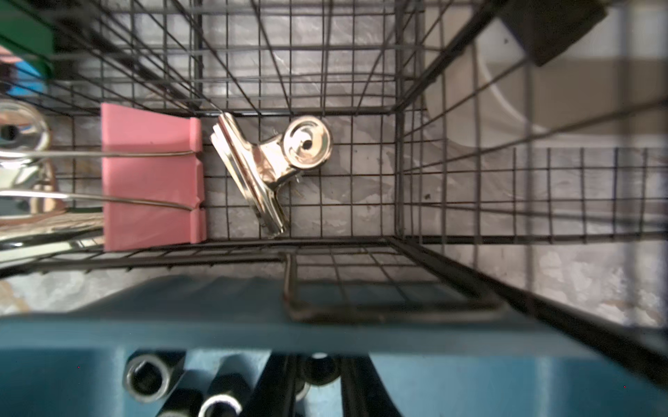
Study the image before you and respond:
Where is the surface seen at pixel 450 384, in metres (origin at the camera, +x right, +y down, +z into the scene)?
(0.068, 0.089, 0.124)

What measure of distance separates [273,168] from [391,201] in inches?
2.35

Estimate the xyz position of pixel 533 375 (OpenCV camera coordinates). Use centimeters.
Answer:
(11.3, 8.4, 12.5)

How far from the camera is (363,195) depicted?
0.386ft

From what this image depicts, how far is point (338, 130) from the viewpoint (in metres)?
0.113

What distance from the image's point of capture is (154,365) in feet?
0.360

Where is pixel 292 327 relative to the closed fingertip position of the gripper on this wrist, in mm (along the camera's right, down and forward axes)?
(-7, -26, -45)

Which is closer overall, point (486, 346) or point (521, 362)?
point (486, 346)

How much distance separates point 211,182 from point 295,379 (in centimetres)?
8.5

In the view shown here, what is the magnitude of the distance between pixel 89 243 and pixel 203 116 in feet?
0.236

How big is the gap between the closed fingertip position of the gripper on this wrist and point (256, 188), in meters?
0.065

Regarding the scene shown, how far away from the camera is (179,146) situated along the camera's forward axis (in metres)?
0.097

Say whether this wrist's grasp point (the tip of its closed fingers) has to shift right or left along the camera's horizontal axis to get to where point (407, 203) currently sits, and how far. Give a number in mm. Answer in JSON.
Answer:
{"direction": "right", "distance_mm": 42}

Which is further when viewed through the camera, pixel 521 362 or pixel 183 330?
pixel 521 362

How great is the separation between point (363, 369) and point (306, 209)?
0.226ft

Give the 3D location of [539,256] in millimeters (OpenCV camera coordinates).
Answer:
(114, 25, 122)

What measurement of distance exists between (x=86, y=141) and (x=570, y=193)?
24.1 centimetres

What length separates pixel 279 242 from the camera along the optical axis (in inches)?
4.33

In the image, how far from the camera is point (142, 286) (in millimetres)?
104

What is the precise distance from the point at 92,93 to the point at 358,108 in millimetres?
125

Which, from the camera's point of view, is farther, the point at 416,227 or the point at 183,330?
the point at 416,227

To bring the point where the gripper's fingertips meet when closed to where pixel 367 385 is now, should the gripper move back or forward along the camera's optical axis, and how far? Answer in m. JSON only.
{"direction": "back", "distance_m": 0.037}

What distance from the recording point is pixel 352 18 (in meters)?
0.113

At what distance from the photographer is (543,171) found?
0.116m

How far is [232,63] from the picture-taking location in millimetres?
112
